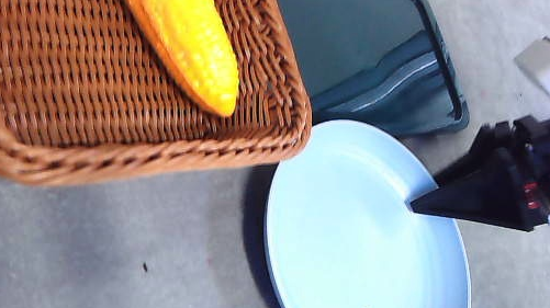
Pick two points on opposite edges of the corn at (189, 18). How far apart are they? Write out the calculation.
True span ≈ 4.5 cm
Opposite edges: (148, 40), (214, 6)
Span in the image = √((214 − 148)² + (40 − 6)²) = 74 px
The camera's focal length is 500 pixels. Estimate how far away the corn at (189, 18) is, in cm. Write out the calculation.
Depth = focal length × true span ÷ span in the image = 500 × 4.5 ÷ 74 = 30.4 cm
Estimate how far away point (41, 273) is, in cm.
26.0
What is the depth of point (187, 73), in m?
0.299
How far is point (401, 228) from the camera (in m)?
0.418
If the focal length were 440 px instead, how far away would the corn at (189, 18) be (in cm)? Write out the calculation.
Depth = focal length × true span ÷ span in the image = 440 × 4.5 ÷ 74 = 26.8 cm
